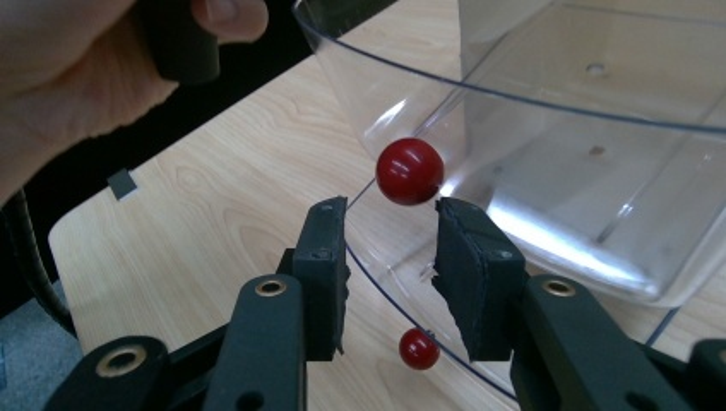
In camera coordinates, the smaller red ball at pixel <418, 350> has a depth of 16.3 centimeters.
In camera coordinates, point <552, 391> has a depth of 6.2 centimeters.
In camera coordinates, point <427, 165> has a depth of 11.5 centimeters.
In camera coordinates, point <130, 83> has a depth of 13.4 centimeters.
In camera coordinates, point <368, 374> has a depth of 18.7 centimeters.
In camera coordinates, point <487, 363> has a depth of 17.6 centimeters.
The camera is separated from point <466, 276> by 8.1 centimeters.
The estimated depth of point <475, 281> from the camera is 7.6 centimeters.
